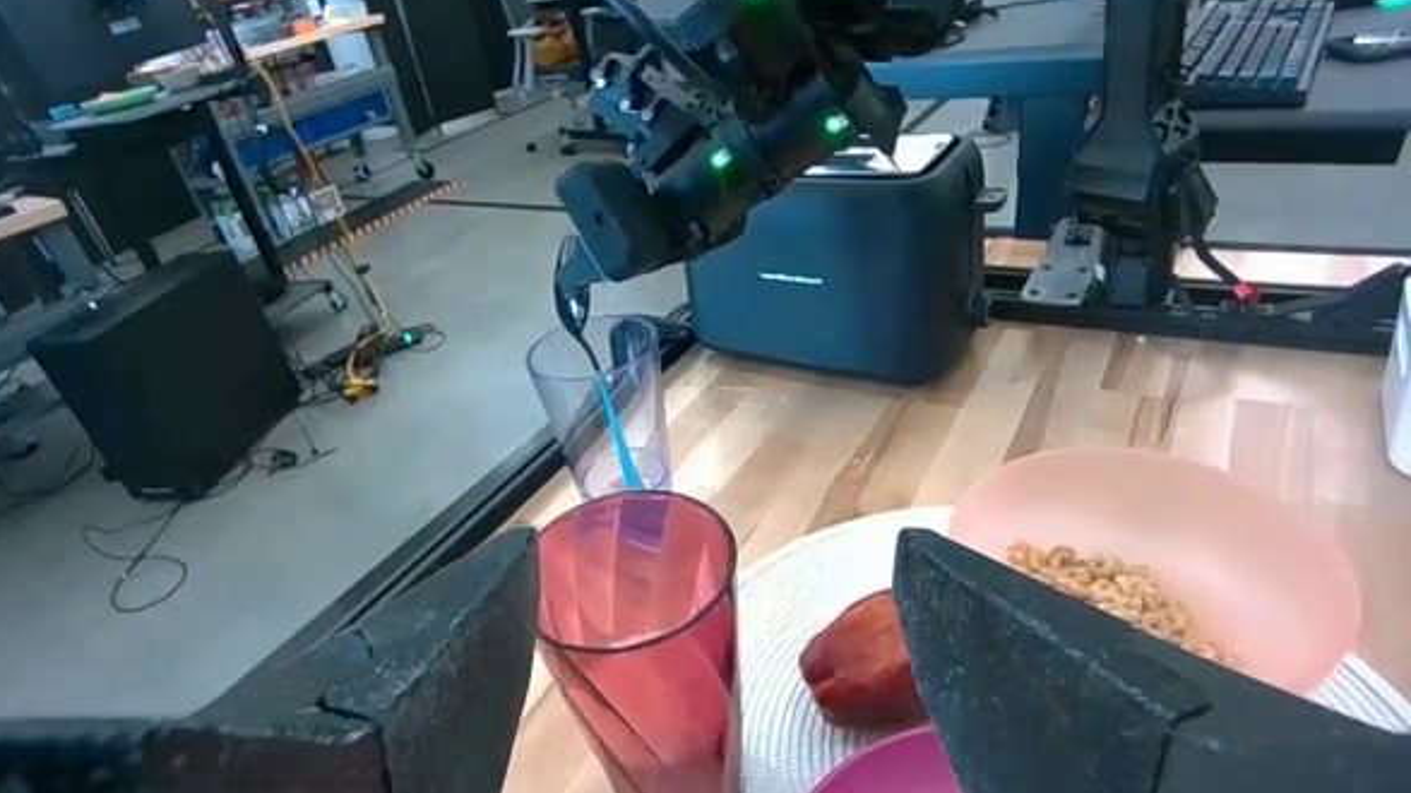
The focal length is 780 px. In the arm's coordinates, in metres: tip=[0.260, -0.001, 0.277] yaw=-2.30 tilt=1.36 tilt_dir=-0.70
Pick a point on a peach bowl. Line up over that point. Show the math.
Peach bowl: at (1130, 503)
Spot straight below the gripper: below the image
Error right in the image ~ 0.237 m
Error up in the image ~ 0.271 m
Image right, in the arm's axes = (cos(yaw), sin(yaw)) = (cos(-2.30), sin(-2.30)) = (-0.666, -0.746)
Image up, in the arm's axes = (-sin(yaw), cos(yaw)) = (0.746, -0.666)
Move = error right * image right + error up * image up = 0.237 * (-0.666, -0.746) + 0.271 * (0.746, -0.666) = (0.044, -0.357) m
Goal = tip + move = (0.260, -0.001) + (0.044, -0.357) = (0.304, -0.358) m
Length of the move = sqrt(0.044**2 + (-0.357)**2) = 0.360 m
Lined up to begin with (within 0.02 m)? 0.360 >= 0.02, so no
